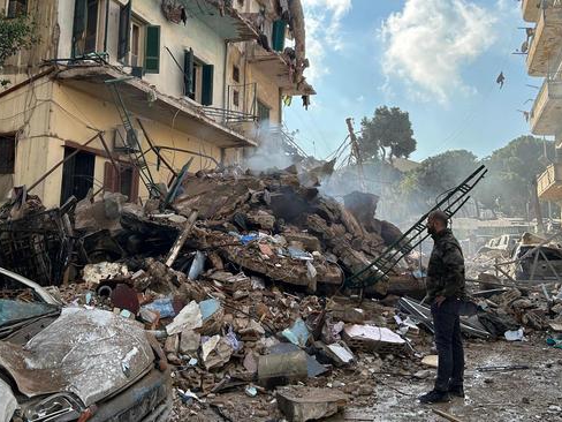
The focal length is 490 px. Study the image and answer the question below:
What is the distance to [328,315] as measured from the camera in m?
6.92

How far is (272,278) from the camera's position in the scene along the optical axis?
7.73m

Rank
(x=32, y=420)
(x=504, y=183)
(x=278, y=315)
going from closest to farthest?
(x=32, y=420)
(x=278, y=315)
(x=504, y=183)

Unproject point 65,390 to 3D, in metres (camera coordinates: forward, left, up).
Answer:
(2.52, 1.14, -0.94)

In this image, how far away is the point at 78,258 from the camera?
26.1 feet

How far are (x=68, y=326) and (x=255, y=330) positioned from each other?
2936mm

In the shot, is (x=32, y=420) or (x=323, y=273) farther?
(x=323, y=273)

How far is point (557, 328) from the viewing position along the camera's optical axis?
26.8ft

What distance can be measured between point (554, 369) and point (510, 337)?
1804 millimetres

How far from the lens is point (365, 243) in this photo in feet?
38.3

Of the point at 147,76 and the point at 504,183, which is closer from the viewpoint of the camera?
the point at 147,76

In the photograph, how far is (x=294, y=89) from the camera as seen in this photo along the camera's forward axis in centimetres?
2210

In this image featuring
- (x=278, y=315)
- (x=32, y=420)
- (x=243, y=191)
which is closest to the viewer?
(x=32, y=420)

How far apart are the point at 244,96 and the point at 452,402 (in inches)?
600

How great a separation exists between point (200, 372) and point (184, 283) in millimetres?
1830

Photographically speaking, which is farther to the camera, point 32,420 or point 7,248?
point 7,248

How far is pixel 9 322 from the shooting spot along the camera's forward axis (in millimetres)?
3346

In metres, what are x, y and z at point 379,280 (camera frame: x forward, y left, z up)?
(9.02, -1.79, -1.27)

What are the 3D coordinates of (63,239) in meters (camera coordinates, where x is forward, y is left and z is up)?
(7.70, 3.50, -0.45)

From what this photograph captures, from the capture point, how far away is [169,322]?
5733mm

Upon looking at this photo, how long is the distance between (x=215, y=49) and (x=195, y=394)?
13.9m

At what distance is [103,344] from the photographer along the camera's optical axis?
3.07 m

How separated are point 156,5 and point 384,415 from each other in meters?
12.4
